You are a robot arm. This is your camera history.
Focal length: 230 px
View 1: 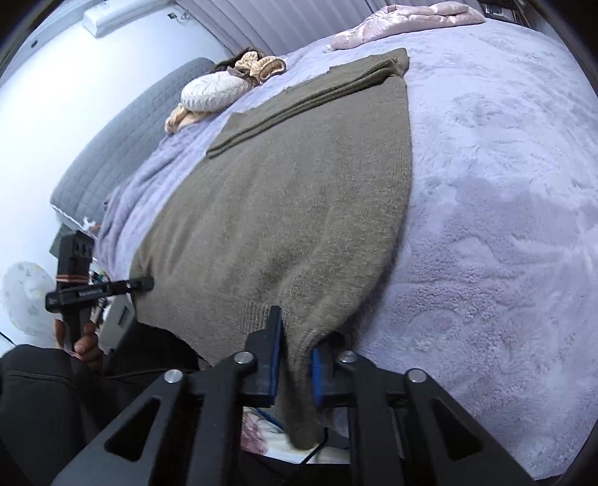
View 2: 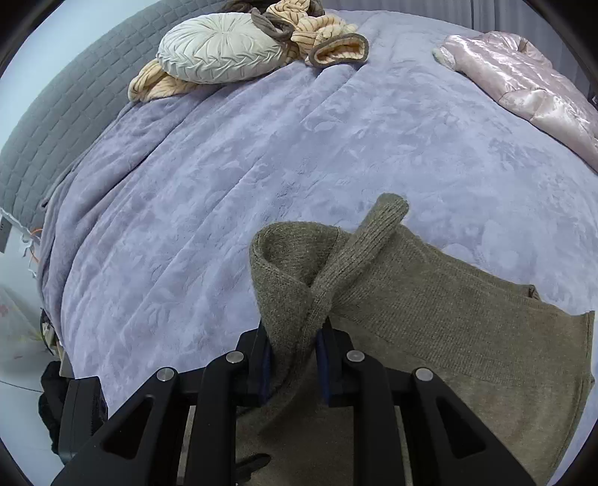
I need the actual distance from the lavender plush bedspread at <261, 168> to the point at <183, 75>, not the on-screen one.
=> about 0.415m
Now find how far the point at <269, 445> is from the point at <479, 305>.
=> about 0.194m
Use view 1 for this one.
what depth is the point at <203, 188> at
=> about 0.296m
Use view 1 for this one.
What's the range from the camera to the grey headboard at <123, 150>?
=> about 0.973m
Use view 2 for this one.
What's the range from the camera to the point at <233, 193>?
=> about 0.253m
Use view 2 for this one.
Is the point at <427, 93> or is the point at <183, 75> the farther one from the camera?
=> the point at <183, 75>
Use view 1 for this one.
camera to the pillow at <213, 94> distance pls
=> about 0.769m
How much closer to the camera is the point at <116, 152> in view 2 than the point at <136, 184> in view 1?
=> 0.294m
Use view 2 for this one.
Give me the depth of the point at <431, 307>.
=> about 0.143m
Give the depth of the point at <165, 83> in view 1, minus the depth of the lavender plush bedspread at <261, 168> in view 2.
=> 0.850m
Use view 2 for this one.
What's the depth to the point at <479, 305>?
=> about 0.140m
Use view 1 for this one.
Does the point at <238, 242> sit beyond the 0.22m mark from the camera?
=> no
